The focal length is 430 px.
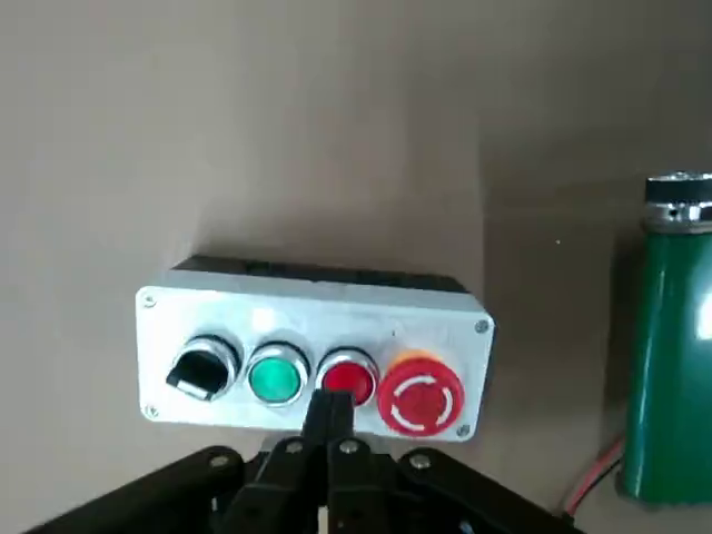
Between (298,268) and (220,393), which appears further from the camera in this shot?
(298,268)

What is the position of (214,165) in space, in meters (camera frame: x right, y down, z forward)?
(-0.083, -0.062, 0.248)

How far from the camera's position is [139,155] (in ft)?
0.805

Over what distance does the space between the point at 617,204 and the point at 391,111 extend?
0.148 meters

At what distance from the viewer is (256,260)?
0.262 m

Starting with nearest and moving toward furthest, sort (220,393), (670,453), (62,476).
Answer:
1. (220,393)
2. (670,453)
3. (62,476)

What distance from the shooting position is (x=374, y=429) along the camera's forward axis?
212 mm

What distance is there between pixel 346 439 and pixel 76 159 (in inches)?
9.16

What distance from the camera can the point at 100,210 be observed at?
9.94 inches

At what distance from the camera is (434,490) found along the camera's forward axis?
95 mm

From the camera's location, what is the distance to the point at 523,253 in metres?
0.266

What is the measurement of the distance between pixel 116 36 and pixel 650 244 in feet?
0.975

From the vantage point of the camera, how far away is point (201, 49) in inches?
9.15

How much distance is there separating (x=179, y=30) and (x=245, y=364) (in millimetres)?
181

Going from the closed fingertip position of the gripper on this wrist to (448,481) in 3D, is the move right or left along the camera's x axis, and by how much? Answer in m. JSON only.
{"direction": "right", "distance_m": 0.028}

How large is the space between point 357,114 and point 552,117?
11.2 cm

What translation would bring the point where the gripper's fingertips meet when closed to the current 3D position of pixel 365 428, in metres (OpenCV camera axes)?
(0.012, 0.026, 0.055)

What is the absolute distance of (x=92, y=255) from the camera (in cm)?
25.9

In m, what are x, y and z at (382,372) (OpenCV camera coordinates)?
(0.012, 0.047, 0.207)

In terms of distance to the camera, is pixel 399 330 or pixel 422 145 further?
pixel 422 145

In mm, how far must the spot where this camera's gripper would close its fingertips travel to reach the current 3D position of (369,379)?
45

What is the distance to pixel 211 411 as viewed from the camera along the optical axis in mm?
211

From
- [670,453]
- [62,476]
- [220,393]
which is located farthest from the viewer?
[62,476]

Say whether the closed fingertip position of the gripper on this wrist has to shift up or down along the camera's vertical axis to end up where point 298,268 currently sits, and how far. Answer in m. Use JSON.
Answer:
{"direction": "up", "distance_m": 0.053}

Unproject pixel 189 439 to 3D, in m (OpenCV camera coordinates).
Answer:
(-0.115, 0.114, 0.293)

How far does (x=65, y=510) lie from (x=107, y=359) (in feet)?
0.408
